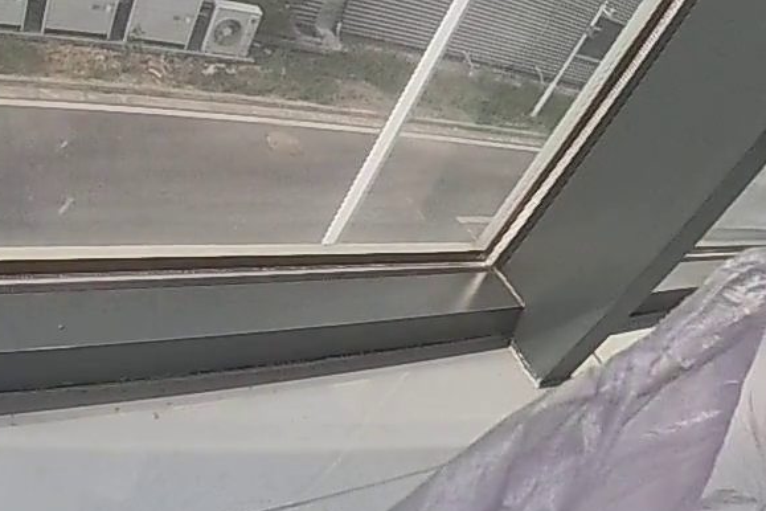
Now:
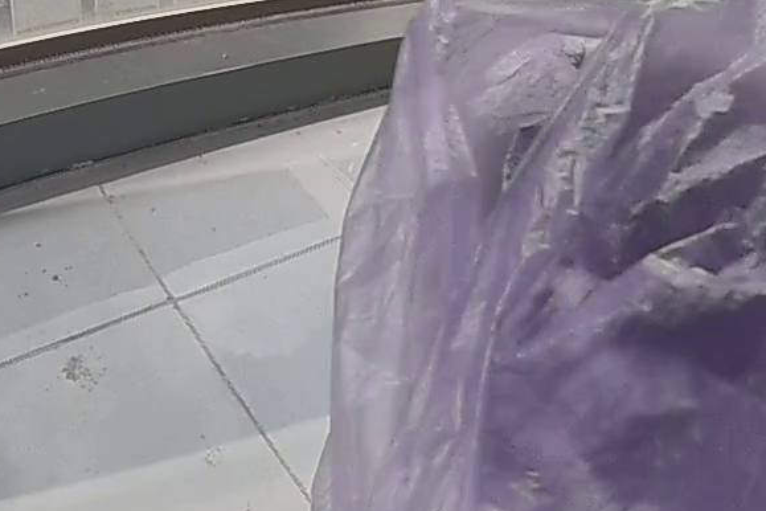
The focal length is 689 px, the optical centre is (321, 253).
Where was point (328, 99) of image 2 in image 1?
[162, 375]
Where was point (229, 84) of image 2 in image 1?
[55, 357]
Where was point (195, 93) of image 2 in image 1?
[18, 361]
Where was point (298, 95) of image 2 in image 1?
[129, 370]
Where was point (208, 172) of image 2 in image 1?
[11, 438]
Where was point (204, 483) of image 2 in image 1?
out of view
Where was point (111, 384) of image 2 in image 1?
out of view
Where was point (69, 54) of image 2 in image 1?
out of view
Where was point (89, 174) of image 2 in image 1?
out of view
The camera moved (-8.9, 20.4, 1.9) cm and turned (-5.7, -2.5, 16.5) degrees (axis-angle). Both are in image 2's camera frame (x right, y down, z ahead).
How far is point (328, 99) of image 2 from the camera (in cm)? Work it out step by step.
Same point in image 1: (162, 375)
Lens distortion: small
Corrected for the turn = (162, 375) rotated by (5.7, 2.5, -16.5) degrees = (226, 340)
Parallax in y = 340 - 99 = 241 px
Pixels from centre = 340 - 253 = 87 px
Depth = (focal length · move down - pixels from centre · move ahead) / parallax = (689 · 20.4 - 87 · 1.9) / 241 = (14055.6 - 165.3) / 241 = 13890.3 / 241 = 57.6 cm
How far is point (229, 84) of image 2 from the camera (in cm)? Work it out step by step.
Same point in image 1: (55, 357)
Lens distortion: too large to triangulate
Estimated depth ≈ 49.6 cm
